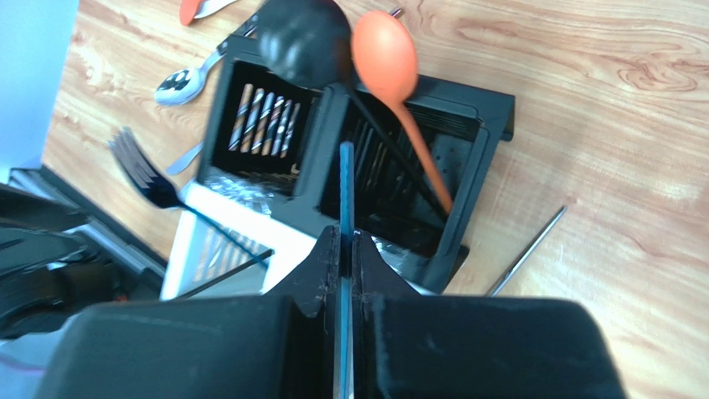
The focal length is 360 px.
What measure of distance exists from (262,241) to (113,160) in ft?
1.29

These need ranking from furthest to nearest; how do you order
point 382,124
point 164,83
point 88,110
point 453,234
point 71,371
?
point 88,110 → point 164,83 → point 382,124 → point 453,234 → point 71,371

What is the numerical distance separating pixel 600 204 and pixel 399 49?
0.21m

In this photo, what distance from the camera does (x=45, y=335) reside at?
1.342 ft

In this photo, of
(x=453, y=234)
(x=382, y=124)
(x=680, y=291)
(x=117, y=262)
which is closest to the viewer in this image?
(x=453, y=234)

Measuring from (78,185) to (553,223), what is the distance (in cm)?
62.8

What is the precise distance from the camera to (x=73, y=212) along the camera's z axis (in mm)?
307

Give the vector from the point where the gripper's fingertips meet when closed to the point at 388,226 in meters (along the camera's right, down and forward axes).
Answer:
(0.027, 0.002, 0.092)

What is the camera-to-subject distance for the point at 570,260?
0.903 ft

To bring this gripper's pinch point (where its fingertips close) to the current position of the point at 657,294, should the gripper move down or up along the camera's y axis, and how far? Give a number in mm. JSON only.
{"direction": "down", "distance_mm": 52}

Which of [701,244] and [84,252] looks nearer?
[701,244]

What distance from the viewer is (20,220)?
288 mm

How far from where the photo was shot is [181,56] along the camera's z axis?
1.452 feet

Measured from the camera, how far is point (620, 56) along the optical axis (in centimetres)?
26.0

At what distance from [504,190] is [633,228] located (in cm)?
9.2

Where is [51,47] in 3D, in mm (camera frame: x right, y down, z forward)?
(-475, -240, 562)

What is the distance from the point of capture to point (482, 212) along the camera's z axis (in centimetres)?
30.1

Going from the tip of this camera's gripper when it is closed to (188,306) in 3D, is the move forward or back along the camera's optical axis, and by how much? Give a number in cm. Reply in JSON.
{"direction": "back", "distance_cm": 11.5}

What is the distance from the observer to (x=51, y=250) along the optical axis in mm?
260

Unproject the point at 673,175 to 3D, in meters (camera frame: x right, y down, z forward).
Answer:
(0.228, -0.016, 0.249)

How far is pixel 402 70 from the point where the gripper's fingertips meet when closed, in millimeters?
82

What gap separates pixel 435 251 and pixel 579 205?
0.487ft

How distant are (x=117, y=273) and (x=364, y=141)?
431 millimetres

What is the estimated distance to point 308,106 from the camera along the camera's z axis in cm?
32.3

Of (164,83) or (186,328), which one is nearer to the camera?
(186,328)

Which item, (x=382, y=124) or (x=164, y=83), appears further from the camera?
(x=164, y=83)

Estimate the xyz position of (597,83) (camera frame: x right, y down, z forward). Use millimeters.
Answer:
(186, -86, 266)
